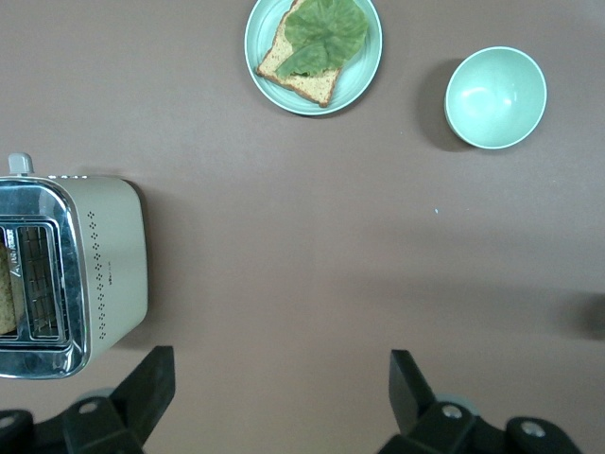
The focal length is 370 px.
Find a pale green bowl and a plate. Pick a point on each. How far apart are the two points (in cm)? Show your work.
Pale green bowl: at (496, 89), depth ≈ 53.1 cm
Plate: at (357, 73), depth ≈ 54.3 cm
Offset in the image plane ≈ 20.4 cm
Depth offset = 54.3 - 53.1 = 1.2 cm
Distance = √(offset in the image plane² + depth offset²) = √(20.4² + 1.2²) = 20.4 cm
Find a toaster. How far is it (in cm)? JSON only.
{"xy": [74, 257], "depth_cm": 42.7}
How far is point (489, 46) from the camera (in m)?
0.54
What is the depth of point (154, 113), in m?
0.57
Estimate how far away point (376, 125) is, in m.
0.56
